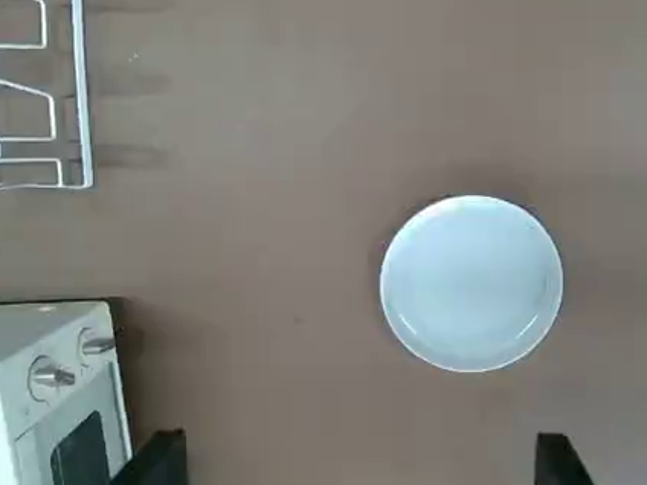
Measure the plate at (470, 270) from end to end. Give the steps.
True span ≈ 18.6 cm
Endpoints: (380, 283), (562, 283)
Span in the image = 562 - 380 = 182 px
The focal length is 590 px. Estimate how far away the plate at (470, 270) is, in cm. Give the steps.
Depth = focal length · true span / span in the image = 590 · 18.6 / 182 = 60.3 cm
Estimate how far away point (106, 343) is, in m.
0.59
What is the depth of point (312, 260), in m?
0.62
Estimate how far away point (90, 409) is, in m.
0.56
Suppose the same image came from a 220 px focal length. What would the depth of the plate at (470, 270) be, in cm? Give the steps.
Depth = focal length · true span / span in the image = 220 · 18.6 / 182 = 22.5 cm
